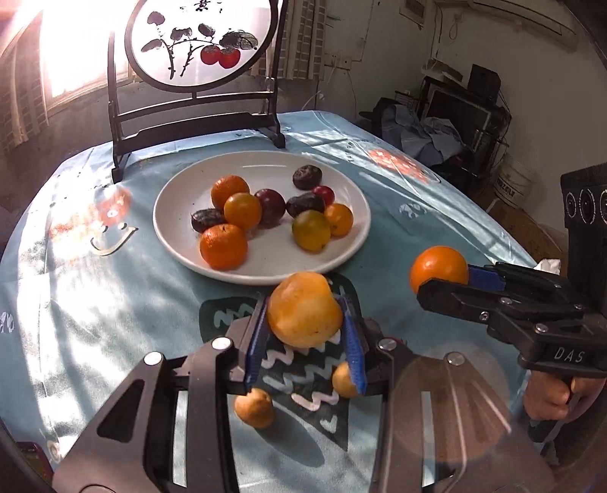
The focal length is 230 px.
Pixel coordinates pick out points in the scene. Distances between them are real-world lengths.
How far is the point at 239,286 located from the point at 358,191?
0.632 feet

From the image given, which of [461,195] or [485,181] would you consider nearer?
[461,195]

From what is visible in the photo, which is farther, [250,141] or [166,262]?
[250,141]

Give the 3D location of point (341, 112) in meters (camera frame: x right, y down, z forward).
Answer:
(0.222, -0.755, 1.217)

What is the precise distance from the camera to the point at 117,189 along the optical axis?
28.1 centimetres

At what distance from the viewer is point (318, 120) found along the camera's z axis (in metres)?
0.638

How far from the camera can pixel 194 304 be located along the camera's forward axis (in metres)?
0.185

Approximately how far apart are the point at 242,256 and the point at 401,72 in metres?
1.644

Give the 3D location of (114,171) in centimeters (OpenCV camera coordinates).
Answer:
(-34.6, -12.6, 30.9)

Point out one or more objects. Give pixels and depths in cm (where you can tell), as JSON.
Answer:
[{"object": "light blue tablecloth", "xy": [95, 303]}, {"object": "round painted screen", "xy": [201, 42]}, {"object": "white plate", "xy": [178, 243], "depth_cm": 21.2}, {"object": "pale orange fruit", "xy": [304, 309], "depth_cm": 10.0}]

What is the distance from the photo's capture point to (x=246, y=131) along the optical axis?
0.530 meters

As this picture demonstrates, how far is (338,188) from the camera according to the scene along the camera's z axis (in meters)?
0.325

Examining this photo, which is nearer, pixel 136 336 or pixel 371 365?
pixel 371 365

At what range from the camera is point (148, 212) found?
0.261 metres

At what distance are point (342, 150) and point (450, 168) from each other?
0.720 m

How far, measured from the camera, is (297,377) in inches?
6.20

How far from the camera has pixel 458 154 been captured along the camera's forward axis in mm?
894

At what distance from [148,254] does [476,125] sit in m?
1.578
